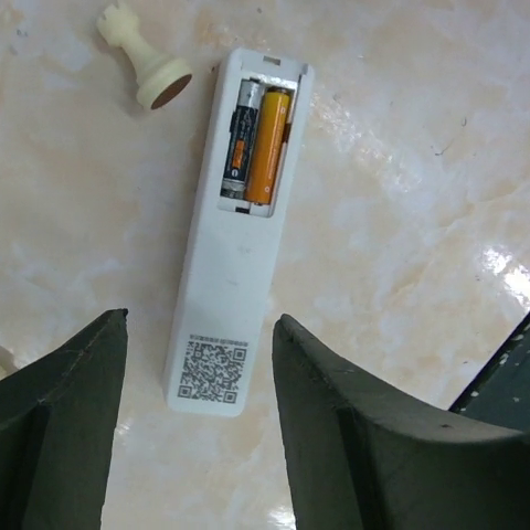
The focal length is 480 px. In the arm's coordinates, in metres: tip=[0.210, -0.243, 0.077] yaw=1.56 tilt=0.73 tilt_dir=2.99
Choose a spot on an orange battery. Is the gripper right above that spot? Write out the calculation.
Orange battery: pixel (276, 99)
Spot straight below the gripper: (182, 295)
Gap right in the image ~ 0.037 m
Gap up in the image ~ 0.077 m
Image right, in the arm's axes = (cos(yaw), sin(yaw)) = (cos(1.56), sin(1.56)) = (0.011, 1.000)
Image up, in the arm's axes = (-sin(yaw), cos(yaw)) = (-1.000, 0.011)
Move = gap right * image right + gap up * image up = 0.037 * (0.011, 1.000) + 0.077 * (-1.000, 0.011) = (-0.077, 0.038) m
Goal = tip + move = (0.210, -0.243) + (-0.077, 0.038) = (0.133, -0.205) m
Distance to move = sqrt((-0.077)**2 + 0.038**2) = 0.086 m
Lined up (within 0.02 m)? 0.086 >= 0.02, so no
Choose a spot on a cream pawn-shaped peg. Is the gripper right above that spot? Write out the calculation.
Cream pawn-shaped peg: pixel (162, 71)
Spot straight below the gripper: (182, 295)
Gap right in the image ~ -0.007 m
Gap up in the image ~ 0.085 m
Image right, in the arm's axes = (cos(yaw), sin(yaw)) = (cos(1.56), sin(1.56)) = (0.011, 1.000)
Image up, in the arm's axes = (-sin(yaw), cos(yaw)) = (-1.000, 0.011)
Move = gap right * image right + gap up * image up = -0.007 * (0.011, 1.000) + 0.085 * (-1.000, 0.011) = (-0.085, -0.006) m
Goal = tip + move = (0.210, -0.243) + (-0.085, -0.006) = (0.125, -0.249) m
Distance to move = sqrt((-0.085)**2 + (-0.006)**2) = 0.085 m
Lined up (within 0.02 m)? 0.085 >= 0.02, so no
